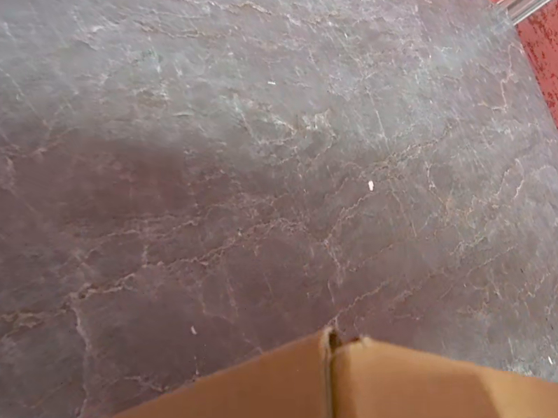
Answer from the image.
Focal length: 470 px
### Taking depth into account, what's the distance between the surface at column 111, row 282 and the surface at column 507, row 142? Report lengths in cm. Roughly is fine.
47 centimetres

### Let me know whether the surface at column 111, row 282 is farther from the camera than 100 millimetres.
yep

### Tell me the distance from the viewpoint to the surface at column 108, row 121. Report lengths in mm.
231 millimetres

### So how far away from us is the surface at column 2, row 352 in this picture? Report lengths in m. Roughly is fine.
0.18 metres

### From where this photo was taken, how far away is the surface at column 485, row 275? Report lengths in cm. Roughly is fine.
39 centimetres

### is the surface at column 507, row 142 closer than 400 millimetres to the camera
nope

